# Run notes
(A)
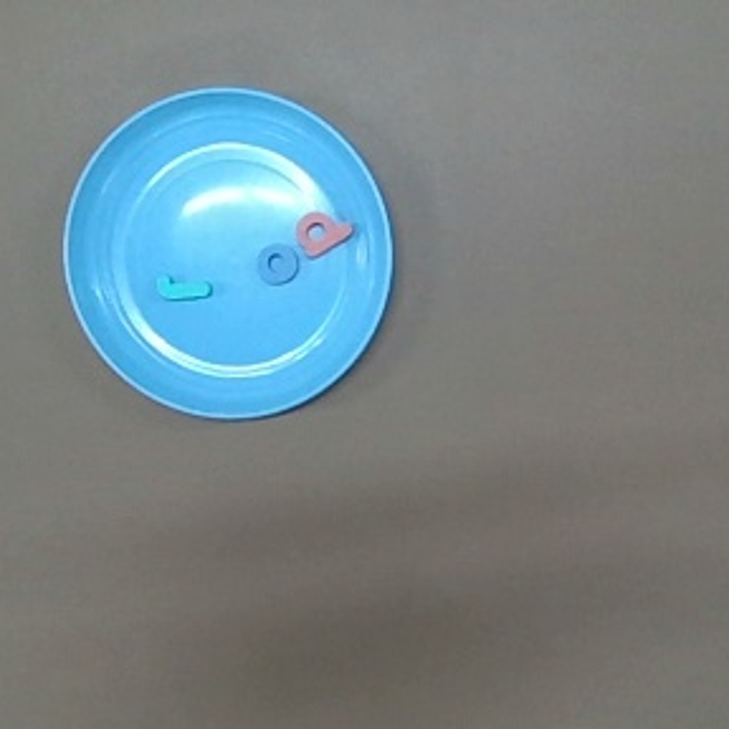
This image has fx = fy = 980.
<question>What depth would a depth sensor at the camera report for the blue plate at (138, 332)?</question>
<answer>0.609 m</answer>
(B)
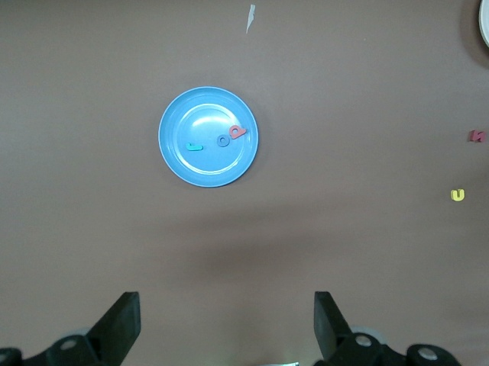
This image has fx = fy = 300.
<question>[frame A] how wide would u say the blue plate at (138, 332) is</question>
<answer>0.197 m</answer>
